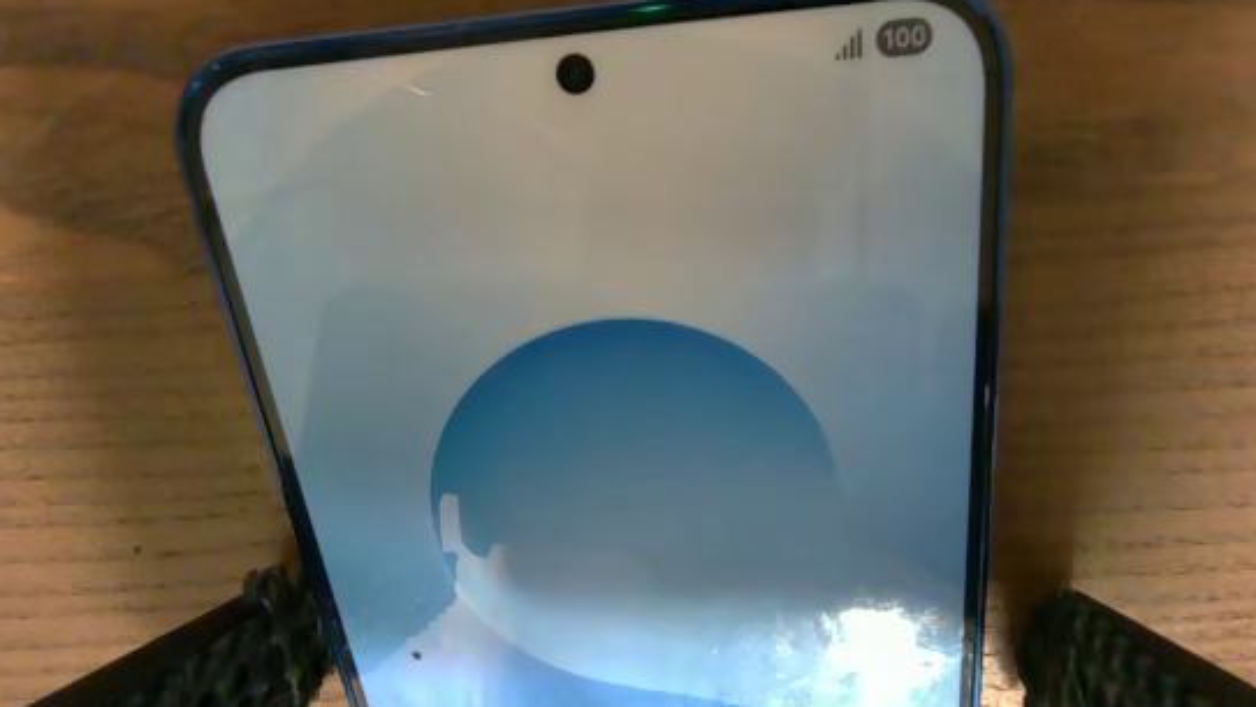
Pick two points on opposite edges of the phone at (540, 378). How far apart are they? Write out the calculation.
Real size ≈ 7.7 cm
Endpoints: (251, 378), (995, 378)
Apparent size = 995 − 251 = 744 px
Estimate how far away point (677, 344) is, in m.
0.07
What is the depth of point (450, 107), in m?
0.07
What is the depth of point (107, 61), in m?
0.07
